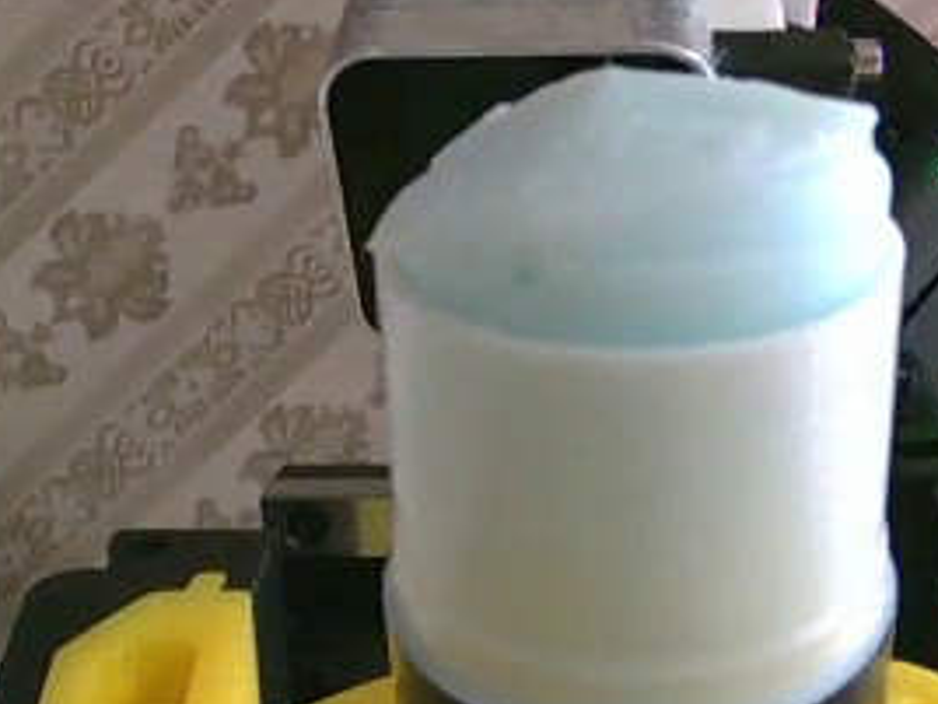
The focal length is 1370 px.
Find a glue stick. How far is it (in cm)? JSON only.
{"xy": [638, 278], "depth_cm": 5.6}
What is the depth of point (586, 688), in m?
0.060
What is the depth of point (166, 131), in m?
0.664
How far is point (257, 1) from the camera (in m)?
0.656
